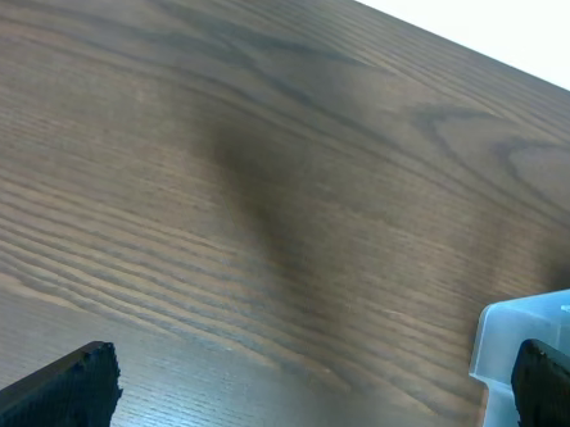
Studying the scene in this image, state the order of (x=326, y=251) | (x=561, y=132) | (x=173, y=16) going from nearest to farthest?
(x=326, y=251)
(x=173, y=16)
(x=561, y=132)

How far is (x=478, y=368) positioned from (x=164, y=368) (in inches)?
10.08

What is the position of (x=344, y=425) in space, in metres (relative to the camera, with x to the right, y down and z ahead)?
(0.047, 0.167, 0.324)

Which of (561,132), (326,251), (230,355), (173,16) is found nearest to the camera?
(230,355)

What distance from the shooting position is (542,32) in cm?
38.1

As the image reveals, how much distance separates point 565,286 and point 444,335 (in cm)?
13.6

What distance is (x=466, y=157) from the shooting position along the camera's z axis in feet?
1.287

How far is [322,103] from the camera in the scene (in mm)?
382

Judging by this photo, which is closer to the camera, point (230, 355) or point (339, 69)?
point (230, 355)

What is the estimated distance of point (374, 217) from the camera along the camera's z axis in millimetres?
365

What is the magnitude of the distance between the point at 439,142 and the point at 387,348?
197 mm

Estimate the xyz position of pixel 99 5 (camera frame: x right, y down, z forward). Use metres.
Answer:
(-0.161, -0.182, 0.371)

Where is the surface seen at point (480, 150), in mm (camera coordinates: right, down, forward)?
(191, -61, 396)

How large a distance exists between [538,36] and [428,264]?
0.247 meters

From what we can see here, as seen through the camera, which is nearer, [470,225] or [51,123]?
[51,123]

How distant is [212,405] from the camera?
1.028ft

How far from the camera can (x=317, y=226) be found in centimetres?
35.6

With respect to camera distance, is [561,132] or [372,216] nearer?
[372,216]

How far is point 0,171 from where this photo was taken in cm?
32.9

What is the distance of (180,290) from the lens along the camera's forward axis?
328 mm

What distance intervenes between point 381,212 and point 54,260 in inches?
10.45

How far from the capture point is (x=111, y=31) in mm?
368

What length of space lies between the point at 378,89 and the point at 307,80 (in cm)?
6.9
